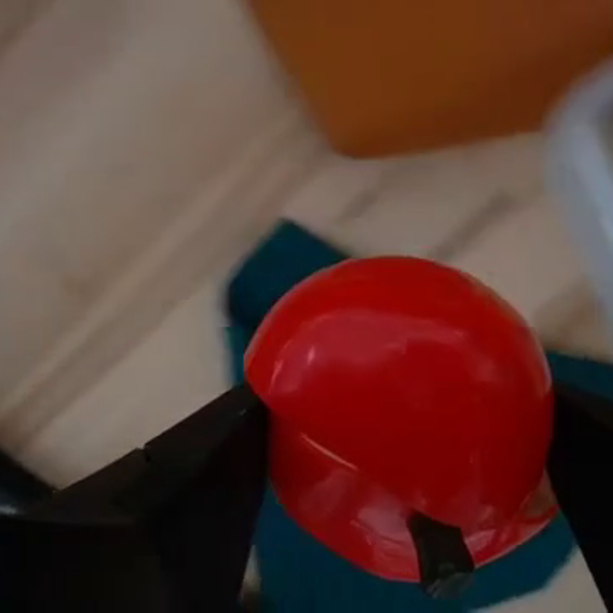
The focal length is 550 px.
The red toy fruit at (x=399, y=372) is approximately 46 mm in width.
